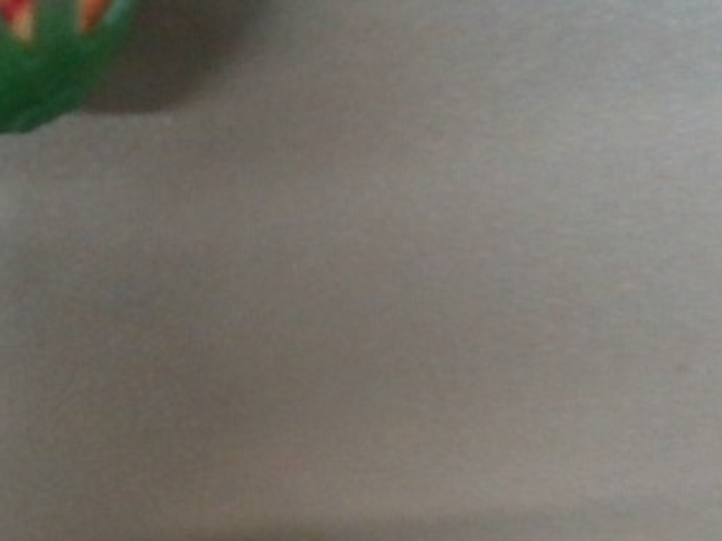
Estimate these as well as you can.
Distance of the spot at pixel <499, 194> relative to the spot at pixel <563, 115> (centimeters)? 1.2
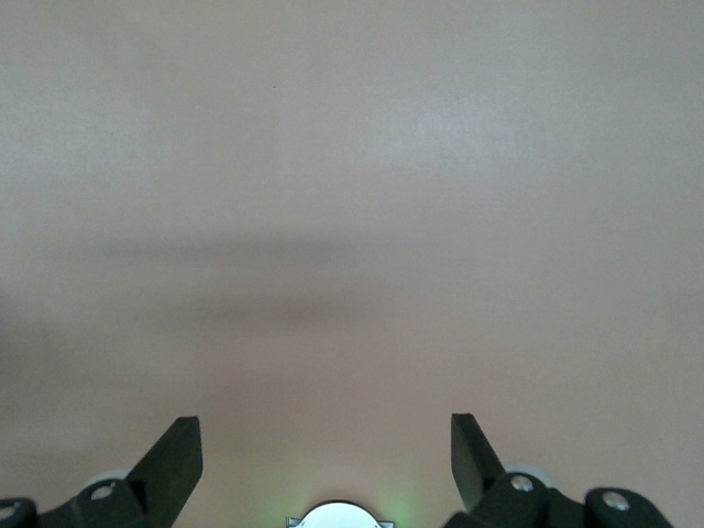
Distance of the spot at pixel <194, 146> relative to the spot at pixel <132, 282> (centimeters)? 23.5
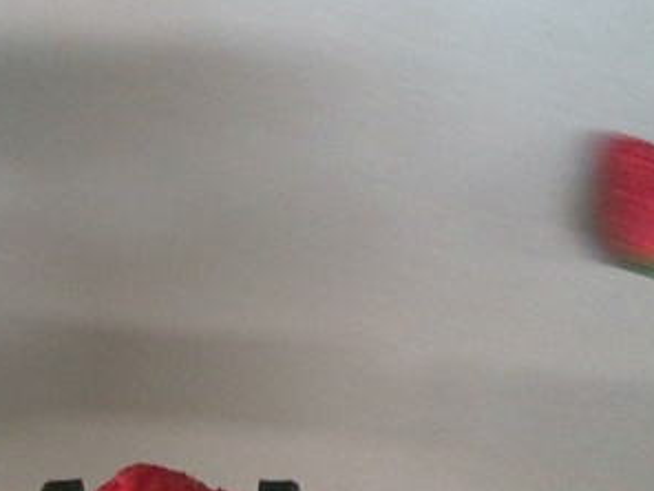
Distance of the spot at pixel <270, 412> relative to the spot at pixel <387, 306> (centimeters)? 4.7
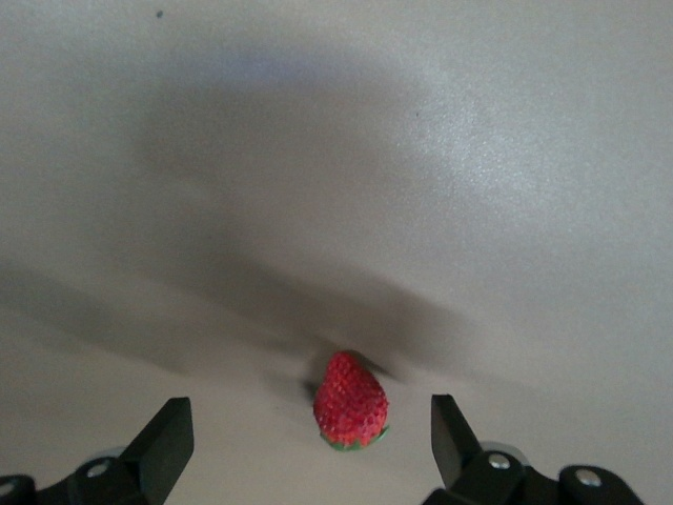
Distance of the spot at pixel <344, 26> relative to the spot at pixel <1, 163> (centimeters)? 14.0
